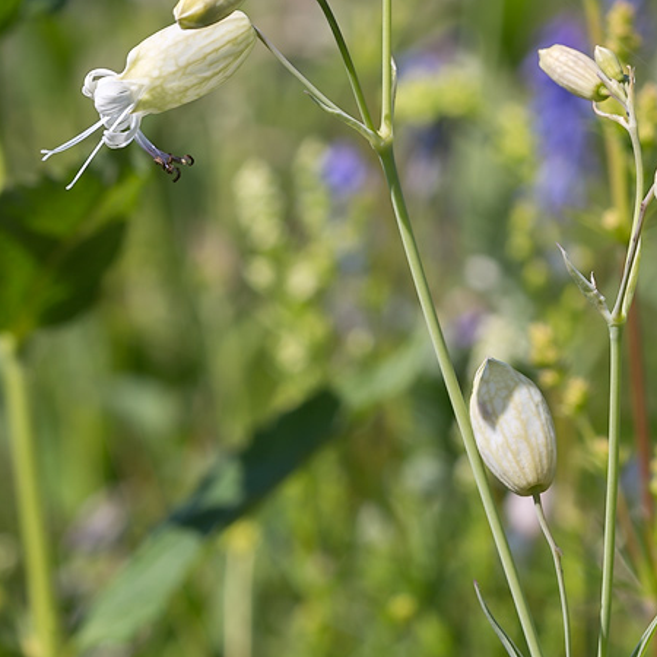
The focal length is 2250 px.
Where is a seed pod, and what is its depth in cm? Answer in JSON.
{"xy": [513, 428], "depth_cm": 24.8}
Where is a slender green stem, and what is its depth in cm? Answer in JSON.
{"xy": [466, 429], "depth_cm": 24.2}
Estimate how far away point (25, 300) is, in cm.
34.9
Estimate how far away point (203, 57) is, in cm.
24.9
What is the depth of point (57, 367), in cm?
68.6
